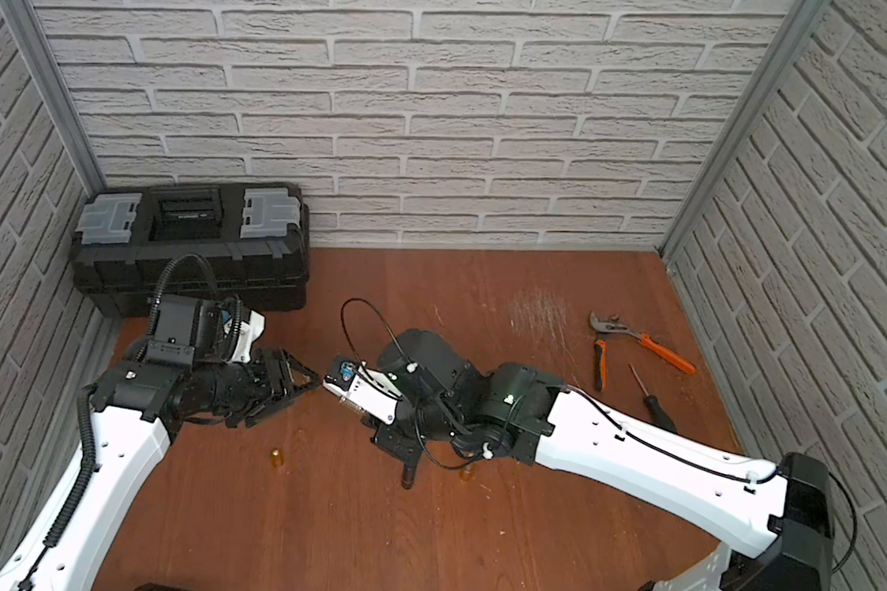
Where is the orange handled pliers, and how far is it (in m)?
(611, 327), 1.087 m
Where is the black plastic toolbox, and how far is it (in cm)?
(159, 248), 99.0 cm
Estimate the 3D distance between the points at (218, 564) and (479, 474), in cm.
41.7
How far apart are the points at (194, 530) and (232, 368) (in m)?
0.349
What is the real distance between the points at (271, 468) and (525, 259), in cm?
68.3
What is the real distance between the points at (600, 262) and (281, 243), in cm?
68.4
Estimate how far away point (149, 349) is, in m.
0.590
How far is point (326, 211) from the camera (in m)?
1.198
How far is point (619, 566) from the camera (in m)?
0.832
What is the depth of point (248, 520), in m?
0.870
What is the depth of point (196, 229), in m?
1.024
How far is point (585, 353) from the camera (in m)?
1.067
